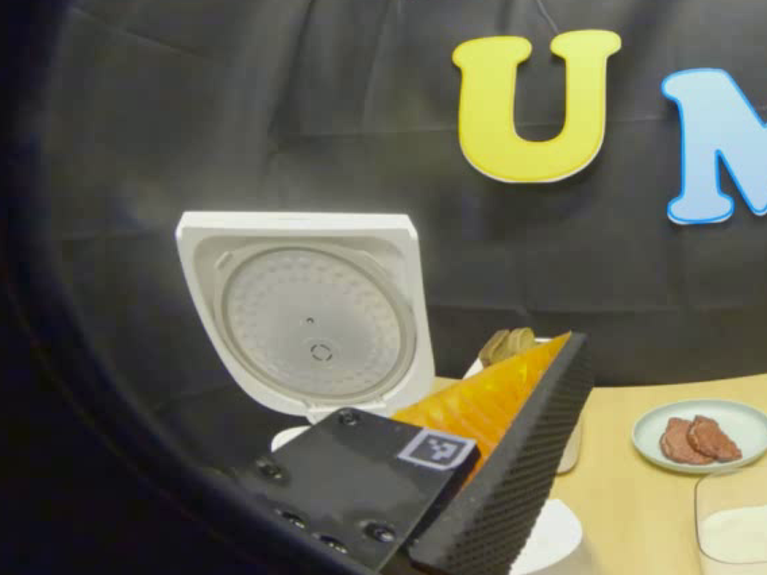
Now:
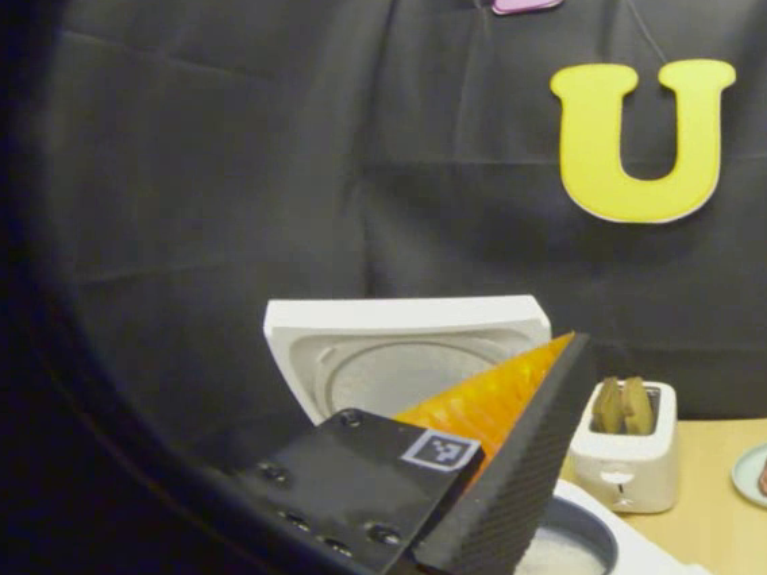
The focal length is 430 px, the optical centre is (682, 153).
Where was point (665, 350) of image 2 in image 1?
[560, 310]
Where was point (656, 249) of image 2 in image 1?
[548, 208]
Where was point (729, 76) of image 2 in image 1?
[615, 44]
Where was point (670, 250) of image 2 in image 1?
[560, 209]
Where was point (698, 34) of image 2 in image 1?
[590, 8]
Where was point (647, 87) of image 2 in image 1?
[540, 56]
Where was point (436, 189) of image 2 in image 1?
[348, 159]
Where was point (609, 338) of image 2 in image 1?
[507, 298]
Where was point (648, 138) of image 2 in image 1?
[540, 103]
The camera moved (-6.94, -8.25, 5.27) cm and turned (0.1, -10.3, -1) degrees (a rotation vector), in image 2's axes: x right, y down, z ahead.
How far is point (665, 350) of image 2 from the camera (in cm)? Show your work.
Match in image 1: (560, 310)
Lens distortion: too large to triangulate
Depth: about 75.2 cm
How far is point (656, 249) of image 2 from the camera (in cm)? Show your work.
Match in image 1: (548, 208)
Lens distortion: too large to triangulate
Depth: about 77.3 cm
